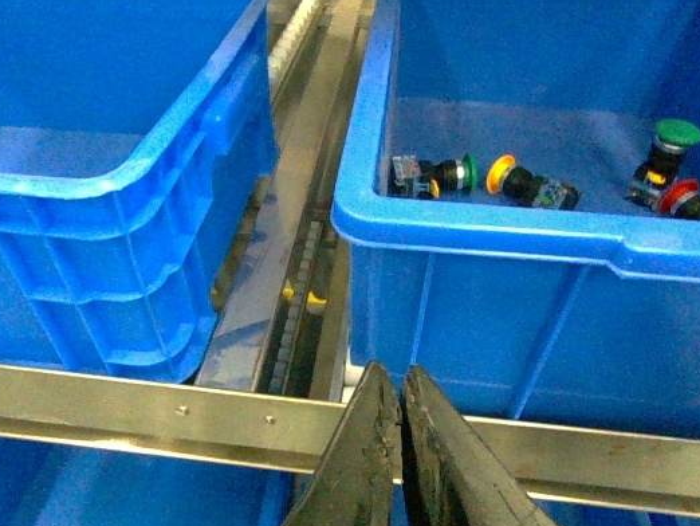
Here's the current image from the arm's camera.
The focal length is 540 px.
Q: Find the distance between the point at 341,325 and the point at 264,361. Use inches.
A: 2.5
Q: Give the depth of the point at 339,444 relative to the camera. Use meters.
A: 0.075
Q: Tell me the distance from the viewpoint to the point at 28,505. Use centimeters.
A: 72.1
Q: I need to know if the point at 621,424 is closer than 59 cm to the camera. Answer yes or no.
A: Yes
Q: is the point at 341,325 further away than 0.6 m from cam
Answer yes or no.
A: No
